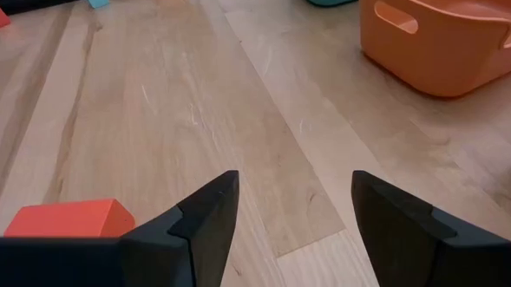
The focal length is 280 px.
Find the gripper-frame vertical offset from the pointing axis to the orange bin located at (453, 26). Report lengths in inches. up: 2.2 in
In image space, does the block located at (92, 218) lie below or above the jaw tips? below
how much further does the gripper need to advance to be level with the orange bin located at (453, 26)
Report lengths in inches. 4.1 in
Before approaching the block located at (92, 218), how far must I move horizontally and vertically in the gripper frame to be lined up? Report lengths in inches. left: 4.5 in and down: 1.9 in
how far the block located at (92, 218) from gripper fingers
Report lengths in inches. 5.1 in
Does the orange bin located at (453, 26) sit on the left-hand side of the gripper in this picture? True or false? false
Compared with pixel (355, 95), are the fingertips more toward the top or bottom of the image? bottom
